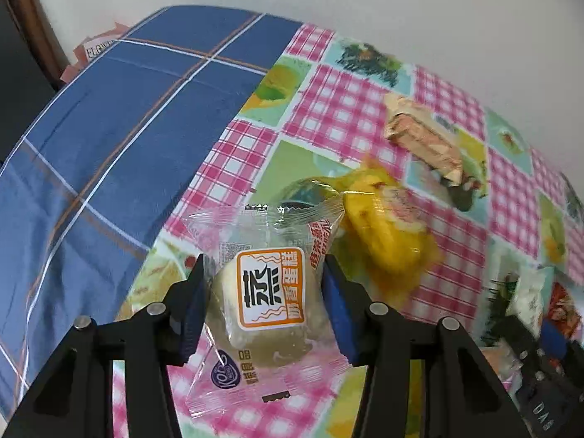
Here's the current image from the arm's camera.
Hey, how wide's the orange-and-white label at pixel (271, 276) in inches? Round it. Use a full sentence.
A gripper closing on the orange-and-white label at pixel (271, 276) needs an opening of about 1 inch.
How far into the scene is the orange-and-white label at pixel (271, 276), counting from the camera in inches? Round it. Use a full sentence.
Relative to the camera, the orange-and-white label at pixel (271, 276) sits at a depth of 3 inches.
